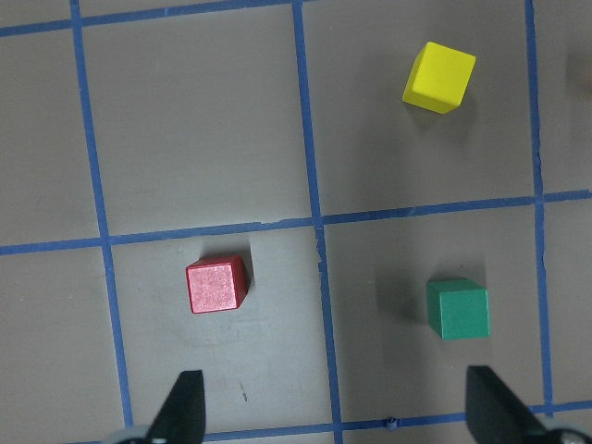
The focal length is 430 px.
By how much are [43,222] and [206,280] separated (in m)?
0.21

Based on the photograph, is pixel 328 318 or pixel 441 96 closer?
pixel 441 96

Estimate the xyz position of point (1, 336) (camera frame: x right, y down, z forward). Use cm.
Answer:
(-34.3, 13.0, 49.4)

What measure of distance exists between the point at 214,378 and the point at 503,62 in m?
0.47

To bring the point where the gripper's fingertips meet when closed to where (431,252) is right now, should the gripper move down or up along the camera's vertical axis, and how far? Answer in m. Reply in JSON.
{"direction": "up", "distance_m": 0.026}

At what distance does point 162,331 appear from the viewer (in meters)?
0.49

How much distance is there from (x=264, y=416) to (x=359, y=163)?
0.31 m

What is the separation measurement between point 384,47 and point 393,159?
0.390ft

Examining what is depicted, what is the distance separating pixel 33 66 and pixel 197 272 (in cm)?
29.1

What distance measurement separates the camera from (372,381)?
487mm

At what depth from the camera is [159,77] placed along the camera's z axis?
465 millimetres

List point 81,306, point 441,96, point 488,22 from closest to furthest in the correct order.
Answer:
point 441,96, point 488,22, point 81,306

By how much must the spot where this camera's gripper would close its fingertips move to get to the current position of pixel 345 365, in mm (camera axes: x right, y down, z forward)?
(41, 104, 327)

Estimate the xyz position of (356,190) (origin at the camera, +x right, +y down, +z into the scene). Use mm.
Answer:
(64, -37, 470)

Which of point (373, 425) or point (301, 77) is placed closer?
point (301, 77)

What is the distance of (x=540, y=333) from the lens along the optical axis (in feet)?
1.57

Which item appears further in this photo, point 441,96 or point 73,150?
point 73,150

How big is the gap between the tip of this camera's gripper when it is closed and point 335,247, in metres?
0.32

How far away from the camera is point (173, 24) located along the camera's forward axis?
46.0cm

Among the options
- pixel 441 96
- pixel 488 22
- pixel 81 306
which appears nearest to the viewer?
pixel 441 96

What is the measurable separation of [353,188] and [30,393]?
0.44 meters

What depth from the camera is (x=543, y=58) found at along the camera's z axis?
1.486 ft

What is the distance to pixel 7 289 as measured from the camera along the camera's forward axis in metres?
0.49

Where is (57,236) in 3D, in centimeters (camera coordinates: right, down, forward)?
(-27.1, 1.4, 48.2)

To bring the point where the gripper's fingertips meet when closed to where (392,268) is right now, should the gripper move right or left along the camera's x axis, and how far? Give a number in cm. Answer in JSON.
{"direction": "right", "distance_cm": 9.2}

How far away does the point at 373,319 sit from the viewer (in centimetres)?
48.1

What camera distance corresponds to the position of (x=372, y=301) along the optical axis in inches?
18.89
